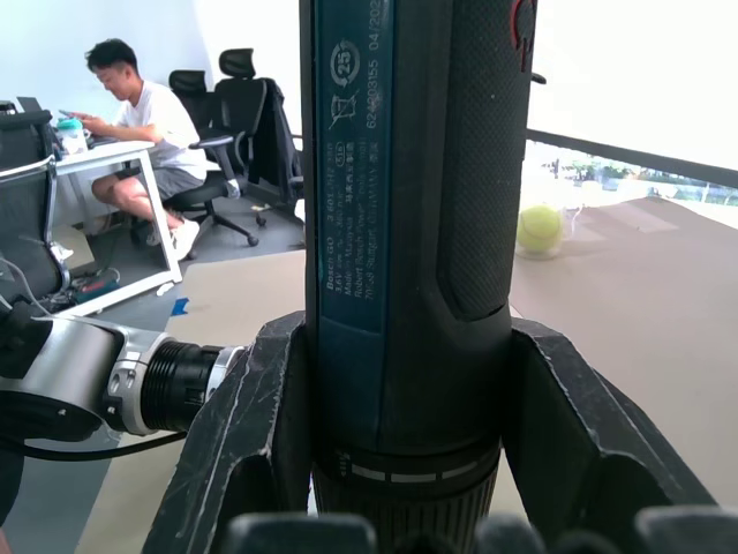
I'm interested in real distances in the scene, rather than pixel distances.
[INFO] the spot at column 374, row 382 ↔ the spot at column 487, row 296 distance: 0.9 in
[INFO] measured distance the spot at column 360, row 506 to the spot at column 202, row 361: 9.1 in
[INFO] the spot at column 202, row 361 distance to camera: 11.2 in
[INFO] sensor-to-spot at column 385, row 427 distance: 2.9 in
[INFO] distance from camera to the spot at column 360, row 506: 3.1 in
[INFO] the spot at column 374, row 382 range from camera: 2.8 in
